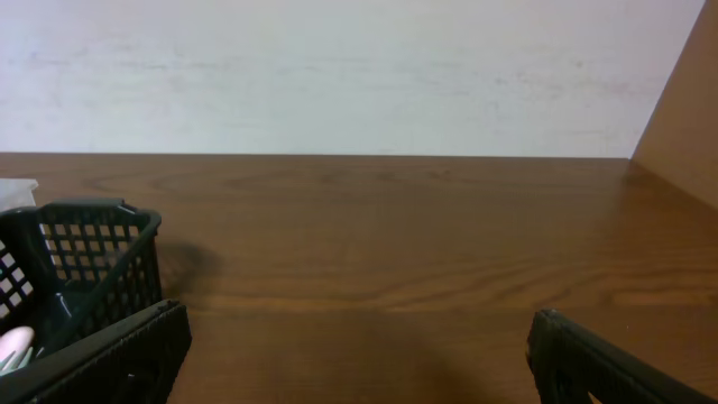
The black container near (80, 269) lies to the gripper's left.
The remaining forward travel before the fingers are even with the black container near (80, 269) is 0.19m.
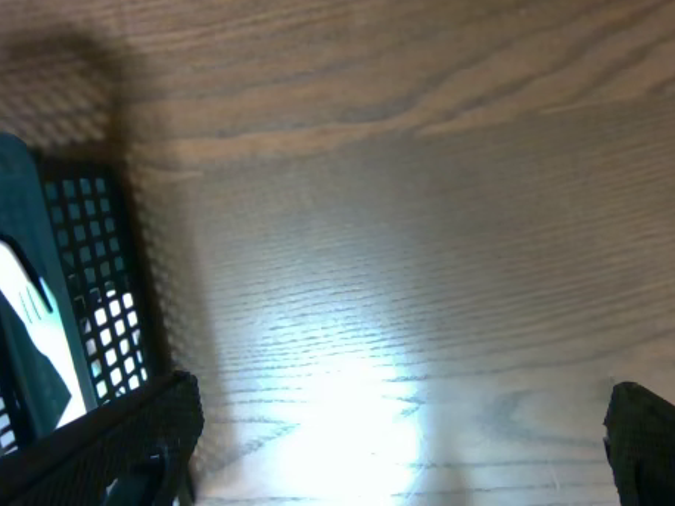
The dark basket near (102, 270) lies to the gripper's left.
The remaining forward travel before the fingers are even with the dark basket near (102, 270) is 0.17m.
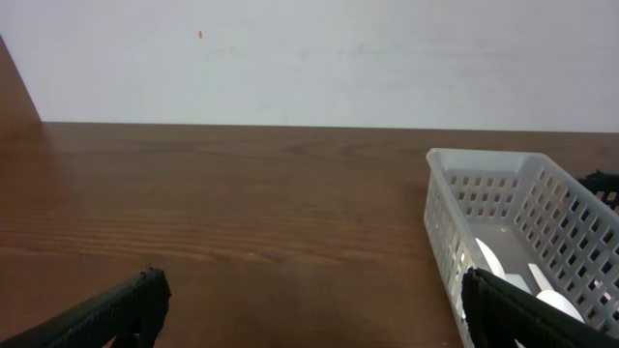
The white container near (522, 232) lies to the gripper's right.
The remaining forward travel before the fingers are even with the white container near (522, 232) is 0.22m.
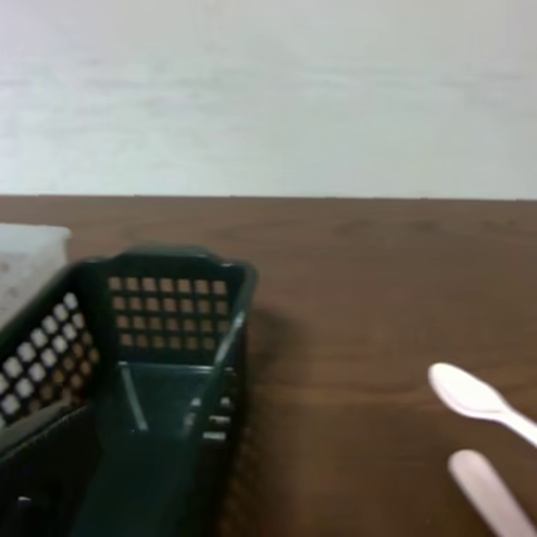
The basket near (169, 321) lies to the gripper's left.
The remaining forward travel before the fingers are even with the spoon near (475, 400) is 0.18m.
